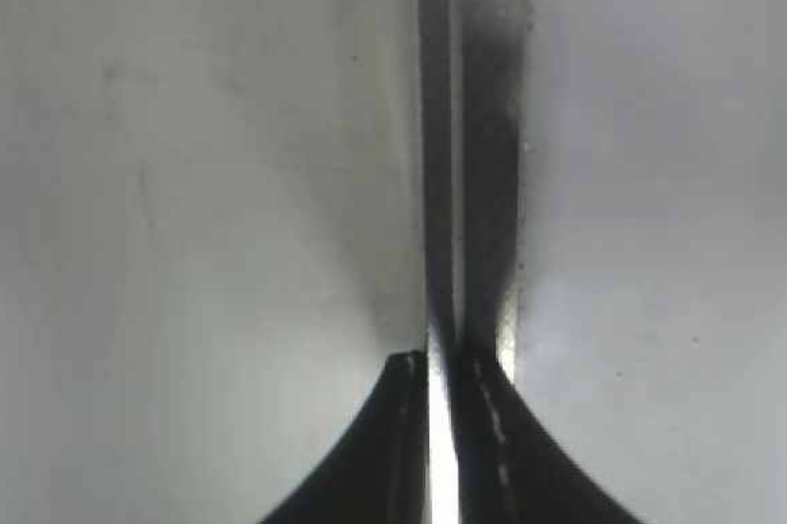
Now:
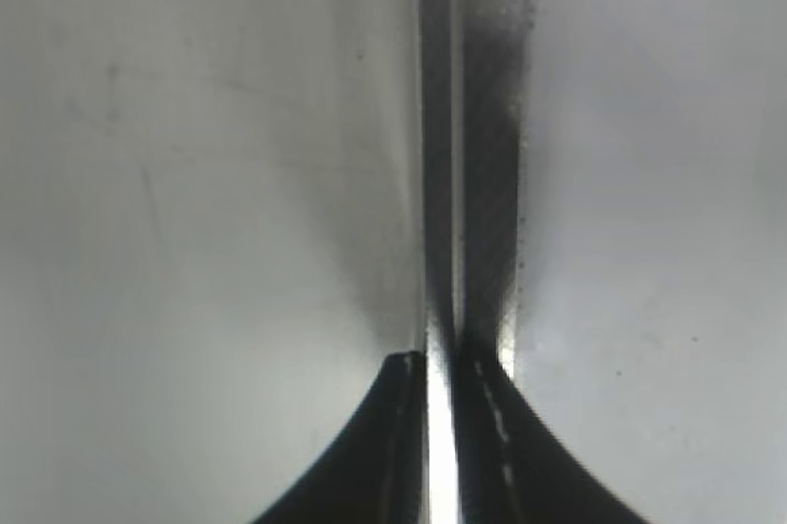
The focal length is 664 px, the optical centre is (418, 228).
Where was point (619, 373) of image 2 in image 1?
[620, 374]
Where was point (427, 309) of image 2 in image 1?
[427, 309]
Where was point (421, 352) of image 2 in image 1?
[423, 352]
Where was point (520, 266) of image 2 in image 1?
[520, 266]
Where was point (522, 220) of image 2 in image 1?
[521, 220]
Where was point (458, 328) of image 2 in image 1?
[458, 328]
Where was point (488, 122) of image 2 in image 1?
[487, 123]
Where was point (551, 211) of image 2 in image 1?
[551, 212]
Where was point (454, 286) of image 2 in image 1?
[454, 287]
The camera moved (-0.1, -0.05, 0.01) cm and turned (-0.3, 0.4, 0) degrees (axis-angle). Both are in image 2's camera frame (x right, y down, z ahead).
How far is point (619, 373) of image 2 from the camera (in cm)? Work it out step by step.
Match in image 1: (620, 374)
Lens distortion: small
With the camera's turn undone = (620, 374) rotated by (0.3, -0.4, 0) degrees = (615, 370)
Parallax in x = 615 − 619 = -4 px, too small to triangulate
Depth ≈ 12.7 cm
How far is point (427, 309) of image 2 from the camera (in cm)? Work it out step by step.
Match in image 1: (427, 309)
Lens distortion: small
With the camera's turn undone = (427, 309) rotated by (0.3, -0.4, 0) degrees = (422, 305)
Parallax in x = 422 − 427 = -5 px, too small to triangulate
Depth ≈ 12.2 cm
